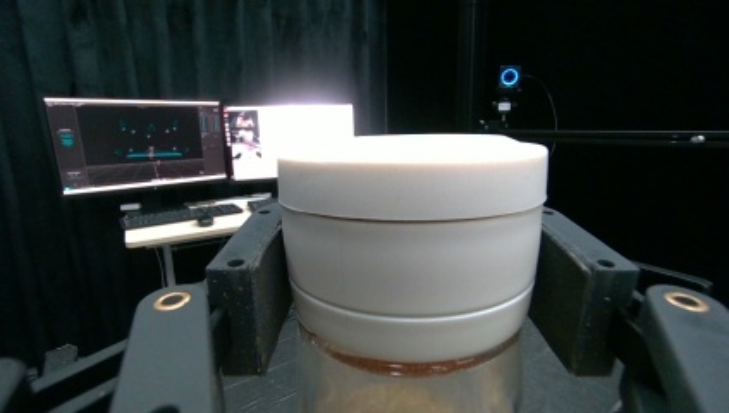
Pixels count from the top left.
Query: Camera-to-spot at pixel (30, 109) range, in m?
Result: 1.39 m
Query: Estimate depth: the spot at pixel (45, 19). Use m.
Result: 1.38 m
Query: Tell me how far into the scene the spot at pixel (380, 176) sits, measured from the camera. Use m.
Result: 0.06 m
